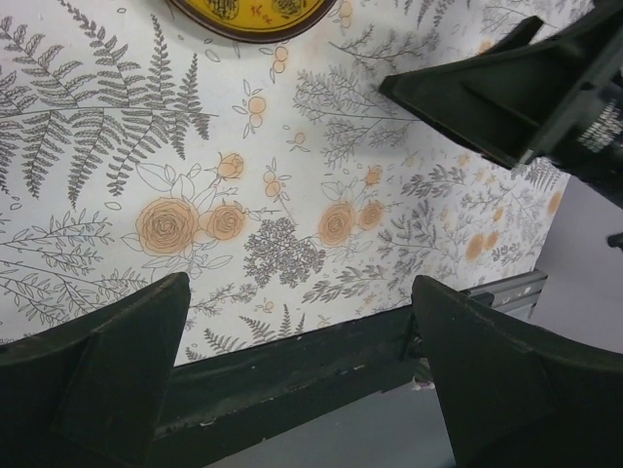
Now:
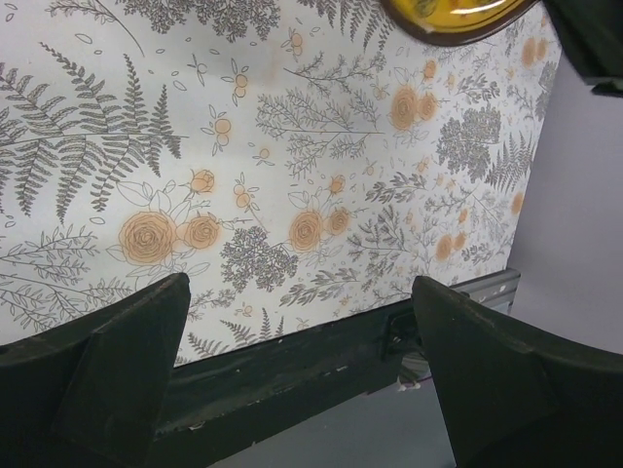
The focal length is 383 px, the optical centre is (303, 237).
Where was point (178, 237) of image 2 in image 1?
[200, 227]
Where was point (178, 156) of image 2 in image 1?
[206, 137]
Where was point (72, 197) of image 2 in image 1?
[86, 178]
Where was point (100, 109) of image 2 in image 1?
[121, 79]
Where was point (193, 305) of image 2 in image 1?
[211, 300]
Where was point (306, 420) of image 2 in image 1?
[318, 417]
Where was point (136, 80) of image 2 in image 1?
[164, 46]
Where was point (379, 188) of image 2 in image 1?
[416, 181]
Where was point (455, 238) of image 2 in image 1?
[487, 237]
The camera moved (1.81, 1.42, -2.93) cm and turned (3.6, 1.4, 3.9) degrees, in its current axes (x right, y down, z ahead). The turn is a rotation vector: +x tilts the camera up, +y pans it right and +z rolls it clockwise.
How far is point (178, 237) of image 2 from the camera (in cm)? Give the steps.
Match in image 1: (200, 227)
Lens distortion: small
With the camera's turn undone = (200, 227) rotated by (-3.6, -1.4, -3.9) degrees = (190, 258)
Parallax in y = 258 - 237 = 21 px
Pixels from centre = 258 - 237 = 21 px
Depth = (focal length * move down - pixels from centre * move ahead) / parallax = (383 * 1.42 - 21 * (-2.93)) / 21 = (543.86 - (-61.53)) / 21 = 605.39 / 21 = 28.8 cm
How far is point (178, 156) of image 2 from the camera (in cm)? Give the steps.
Match in image 1: (206, 137)
Lens distortion: small
With the camera's turn undone = (206, 137) rotated by (-3.6, -1.4, -3.9) degrees = (192, 169)
Parallax in x = 192 - 178 = 14 px
Pixels from centre = 192 - 303 = -111 px
Depth = (focal length * move right - pixels from centre * move ahead) / parallax = (383 * 1.81 - (-111) * (-2.93)) / 14 = (693.23 - 325.23) / 14 = 368 / 14 = 26.3 cm
